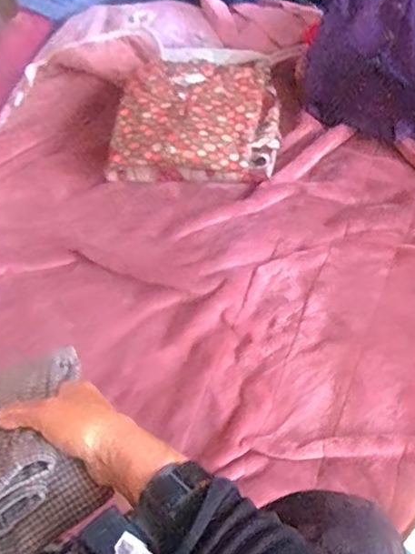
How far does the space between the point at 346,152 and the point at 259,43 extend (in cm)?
32.0

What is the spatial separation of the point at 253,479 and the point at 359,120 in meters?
0.63

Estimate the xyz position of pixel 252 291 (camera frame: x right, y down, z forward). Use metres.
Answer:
(0.071, 0.025, 0.791)

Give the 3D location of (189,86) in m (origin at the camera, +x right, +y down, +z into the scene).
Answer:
(-0.020, -0.310, 0.957)

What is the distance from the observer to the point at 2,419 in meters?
0.45

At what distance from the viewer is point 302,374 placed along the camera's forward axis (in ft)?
2.35

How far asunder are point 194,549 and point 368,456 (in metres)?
0.34

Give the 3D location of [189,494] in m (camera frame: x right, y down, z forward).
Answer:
(-0.013, 0.157, 0.368)

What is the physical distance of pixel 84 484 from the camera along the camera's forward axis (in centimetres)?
43.8

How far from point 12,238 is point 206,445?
489mm

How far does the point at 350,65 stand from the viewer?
0.91m

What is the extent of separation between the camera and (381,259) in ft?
2.57

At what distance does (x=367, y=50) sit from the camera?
2.926 feet

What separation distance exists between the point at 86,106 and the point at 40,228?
27.0cm

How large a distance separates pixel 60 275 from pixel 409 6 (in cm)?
70.6

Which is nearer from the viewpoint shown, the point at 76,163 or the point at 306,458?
the point at 306,458

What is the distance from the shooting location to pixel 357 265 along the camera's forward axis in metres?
0.79

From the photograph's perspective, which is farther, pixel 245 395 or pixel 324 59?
pixel 324 59

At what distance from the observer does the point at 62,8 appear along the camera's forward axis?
1.34 m

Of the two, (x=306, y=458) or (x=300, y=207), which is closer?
(x=306, y=458)

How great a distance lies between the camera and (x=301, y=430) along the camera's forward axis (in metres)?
0.67

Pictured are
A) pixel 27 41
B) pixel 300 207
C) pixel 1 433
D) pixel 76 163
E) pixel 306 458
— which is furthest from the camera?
pixel 27 41

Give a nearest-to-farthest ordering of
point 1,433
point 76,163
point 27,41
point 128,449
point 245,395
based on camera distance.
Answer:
point 128,449, point 1,433, point 245,395, point 76,163, point 27,41
